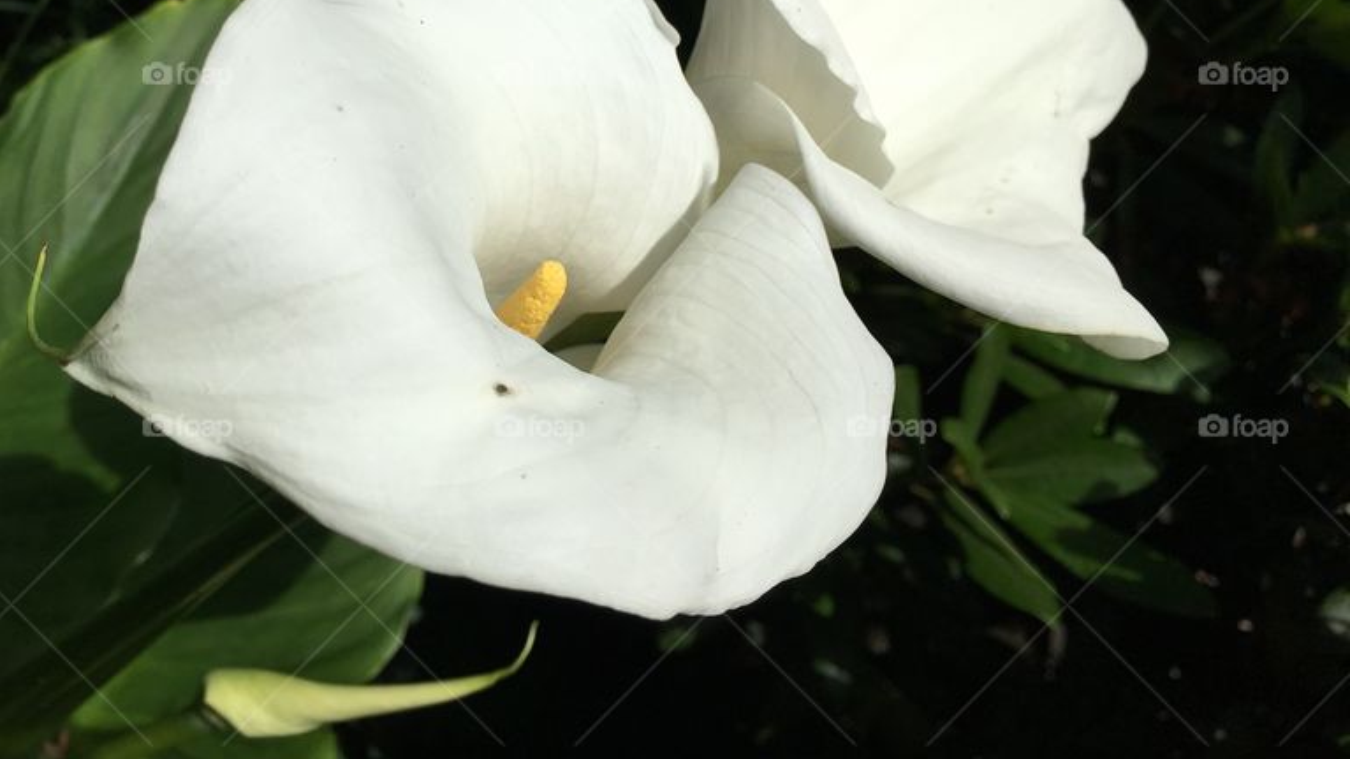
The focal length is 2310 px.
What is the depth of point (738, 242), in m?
0.434
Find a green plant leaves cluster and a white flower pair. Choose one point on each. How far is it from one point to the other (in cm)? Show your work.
Green plant leaves cluster: pixel (1058, 474), depth ~ 59.3 cm
White flower pair: pixel (641, 194), depth ~ 45.7 cm
Difference across the image ~ 13.6 cm
Depth difference = 59.3 - 45.7 = 13.6 cm
Straight-line distance = sqrt(difference across the image**2 + depth difference**2) = sqrt(13.6**2 + 13.6**2) = 19.2 cm
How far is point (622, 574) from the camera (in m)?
0.369
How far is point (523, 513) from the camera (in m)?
0.367
